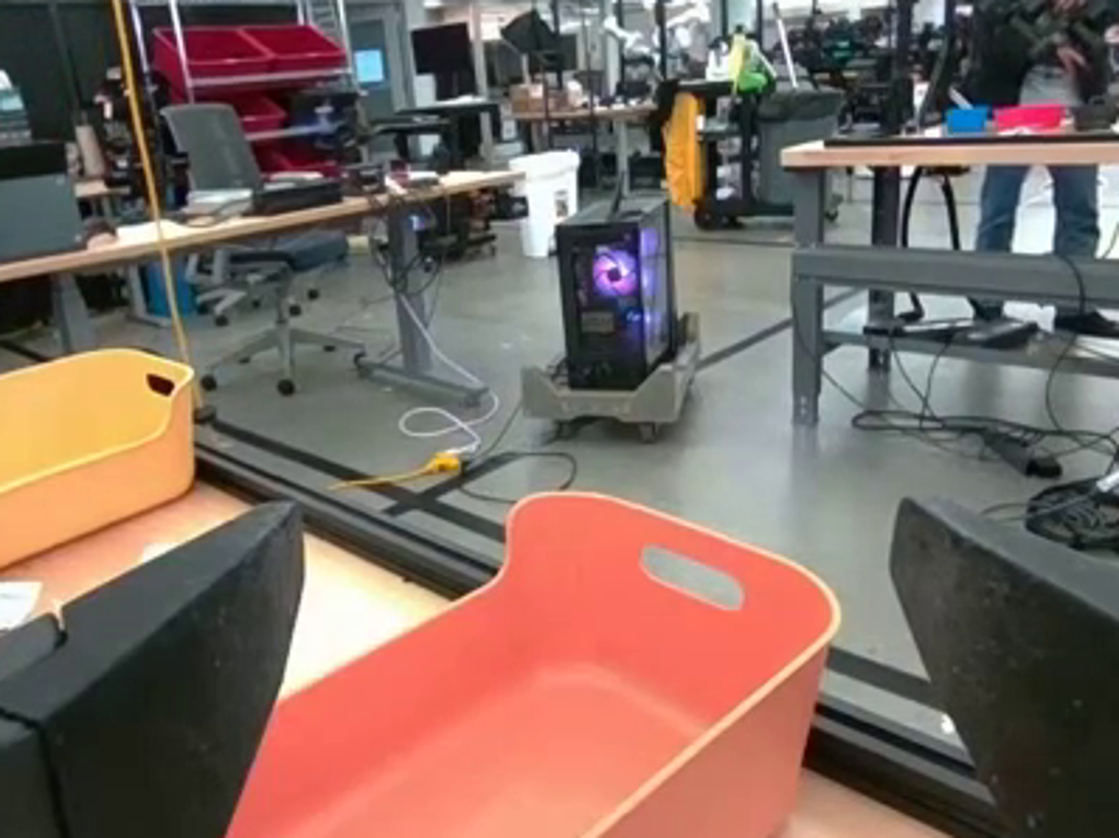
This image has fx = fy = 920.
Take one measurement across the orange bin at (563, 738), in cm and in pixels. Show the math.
Actual size ≈ 16.5 cm
Opposite edges: (307, 687), (816, 687)
Size in pixels = 816 - 307 = 509 px
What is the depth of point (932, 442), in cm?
236.0
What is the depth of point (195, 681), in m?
0.079
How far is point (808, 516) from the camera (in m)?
2.068
